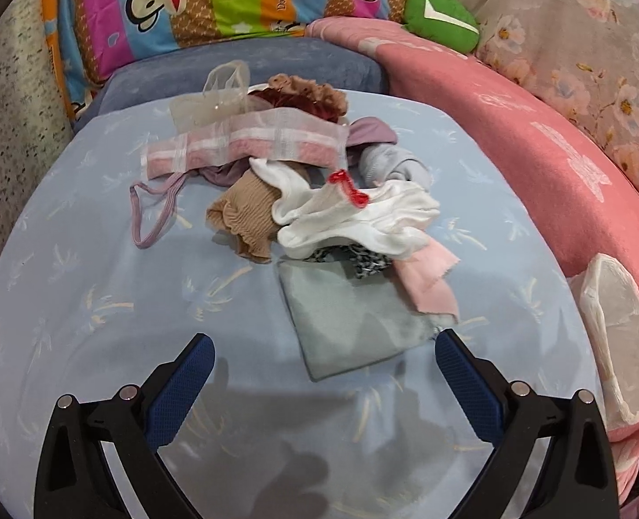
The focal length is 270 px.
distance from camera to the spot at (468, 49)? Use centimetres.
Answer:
76.8 centimetres
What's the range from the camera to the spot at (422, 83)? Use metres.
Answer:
0.481 metres
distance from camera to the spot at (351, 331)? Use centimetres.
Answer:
15.9 centimetres
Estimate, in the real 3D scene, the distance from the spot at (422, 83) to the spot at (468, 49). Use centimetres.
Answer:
71.7 centimetres
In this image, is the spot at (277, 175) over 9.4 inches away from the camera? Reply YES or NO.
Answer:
NO
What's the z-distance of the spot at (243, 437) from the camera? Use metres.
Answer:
0.117 metres
